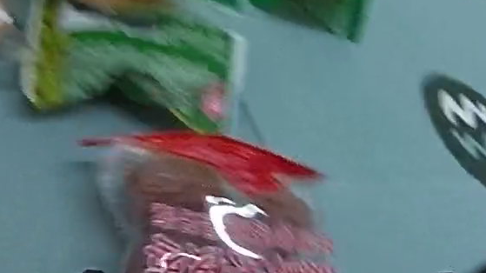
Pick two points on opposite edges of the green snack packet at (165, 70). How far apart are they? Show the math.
Physical size ≈ 7.7 cm
Opposite edges: (27, 47), (240, 83)
Apparent size = √((240 - 27)² + (83 - 47)²) = 216 px
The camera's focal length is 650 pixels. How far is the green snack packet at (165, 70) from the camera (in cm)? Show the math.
Distance from the camera = focal length × physical size / apparent size = 650 × 7.7 / 216 = 23.2 cm
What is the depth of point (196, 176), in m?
0.163
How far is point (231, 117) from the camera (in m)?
0.228
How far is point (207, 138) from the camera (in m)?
0.176
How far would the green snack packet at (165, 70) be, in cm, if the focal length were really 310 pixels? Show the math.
Distance from the camera = focal length × physical size / apparent size = 310 × 7.7 / 216 = 11.1 cm
